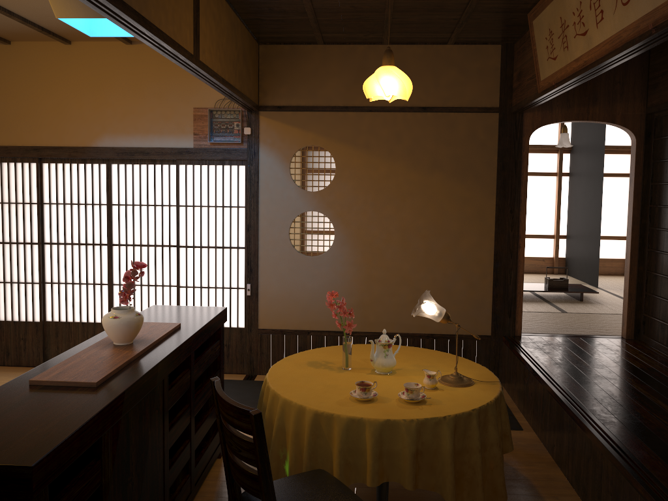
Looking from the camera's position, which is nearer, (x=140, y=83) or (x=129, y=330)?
(x=129, y=330)

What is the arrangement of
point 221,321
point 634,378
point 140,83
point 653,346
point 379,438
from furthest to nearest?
point 140,83, point 653,346, point 634,378, point 221,321, point 379,438

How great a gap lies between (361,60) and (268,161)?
123 centimetres

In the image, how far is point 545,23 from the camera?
3.87m

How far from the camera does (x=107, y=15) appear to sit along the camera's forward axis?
2.39 metres

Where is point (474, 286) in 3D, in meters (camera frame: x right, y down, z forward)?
(1.27, 0.47, 5.24)

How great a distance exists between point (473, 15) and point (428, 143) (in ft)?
3.97

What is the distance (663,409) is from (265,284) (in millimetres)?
3279

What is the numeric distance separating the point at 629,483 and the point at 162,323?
246 cm

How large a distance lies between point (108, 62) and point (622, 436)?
499cm

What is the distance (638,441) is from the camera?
3.04 metres

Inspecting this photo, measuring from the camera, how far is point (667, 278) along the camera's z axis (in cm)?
474

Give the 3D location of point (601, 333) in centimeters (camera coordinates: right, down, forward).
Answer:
(250, 93, 539)

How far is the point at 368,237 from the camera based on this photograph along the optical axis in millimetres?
5268

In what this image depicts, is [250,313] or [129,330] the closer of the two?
[129,330]

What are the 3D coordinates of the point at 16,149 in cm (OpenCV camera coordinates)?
(-296, -79, 540)

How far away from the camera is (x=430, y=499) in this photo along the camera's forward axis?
3.27 meters

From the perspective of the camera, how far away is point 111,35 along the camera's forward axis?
12.8 feet

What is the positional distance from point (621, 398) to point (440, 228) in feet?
6.82

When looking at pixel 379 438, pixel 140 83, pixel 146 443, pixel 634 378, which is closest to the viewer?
pixel 146 443

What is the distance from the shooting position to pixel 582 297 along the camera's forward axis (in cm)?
700

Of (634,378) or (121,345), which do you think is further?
(634,378)

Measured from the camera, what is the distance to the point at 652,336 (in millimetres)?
4990
